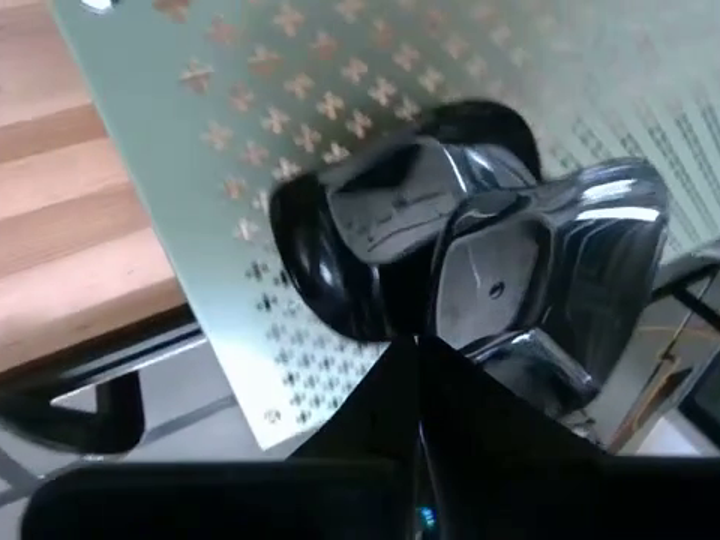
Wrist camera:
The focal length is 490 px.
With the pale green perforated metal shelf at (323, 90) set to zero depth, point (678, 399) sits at 4061 mm.
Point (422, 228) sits 125 mm from the camera.
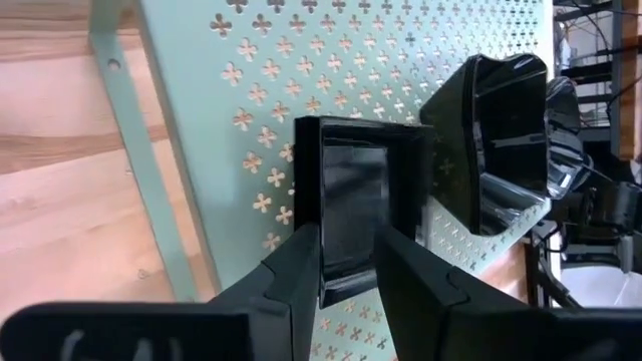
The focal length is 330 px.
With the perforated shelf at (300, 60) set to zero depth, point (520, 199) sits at 64 mm.
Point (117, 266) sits 214 mm from the camera.
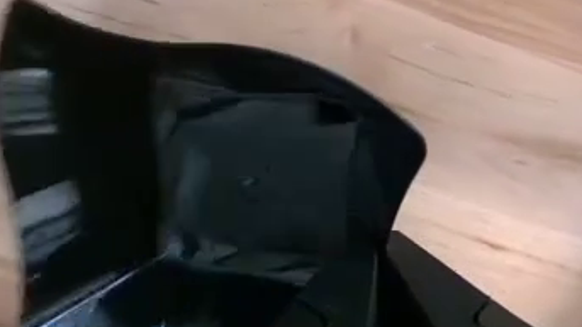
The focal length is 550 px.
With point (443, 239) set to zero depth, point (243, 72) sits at -23 mm.
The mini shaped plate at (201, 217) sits 145 mm from the camera.
